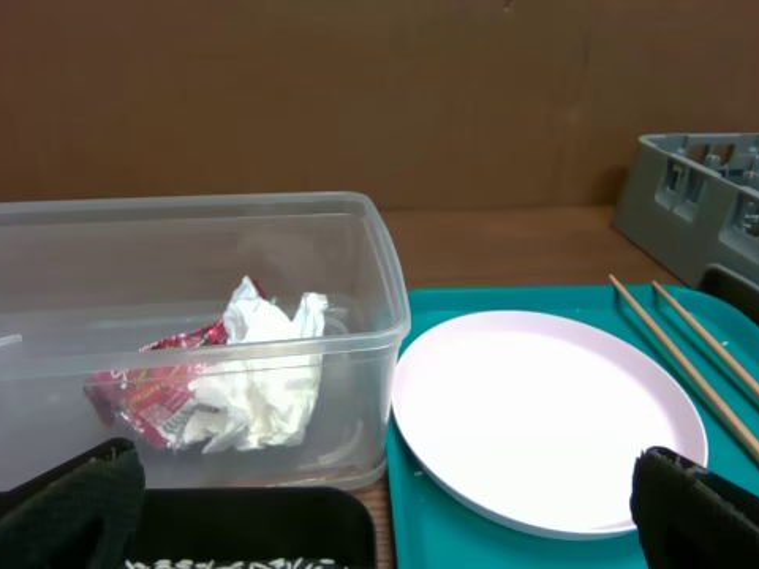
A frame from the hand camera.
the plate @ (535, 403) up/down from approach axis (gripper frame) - Down: 14 cm.
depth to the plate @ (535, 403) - 33 cm.
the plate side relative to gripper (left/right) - Right.
